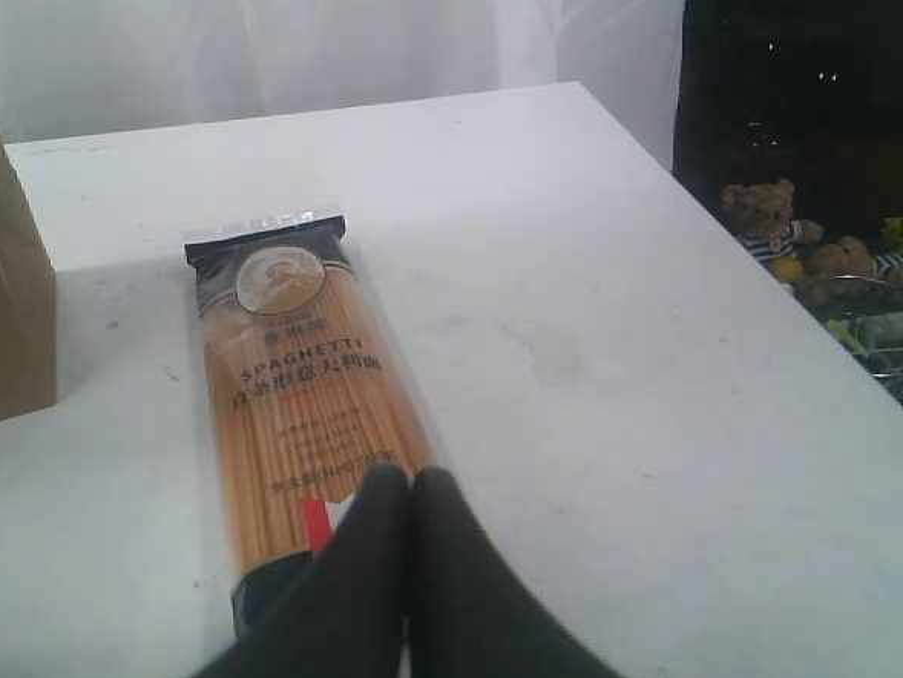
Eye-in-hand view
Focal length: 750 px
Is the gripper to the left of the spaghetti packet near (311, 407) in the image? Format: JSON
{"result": false}

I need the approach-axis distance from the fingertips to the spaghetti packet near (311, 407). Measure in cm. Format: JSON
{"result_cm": 19.9}

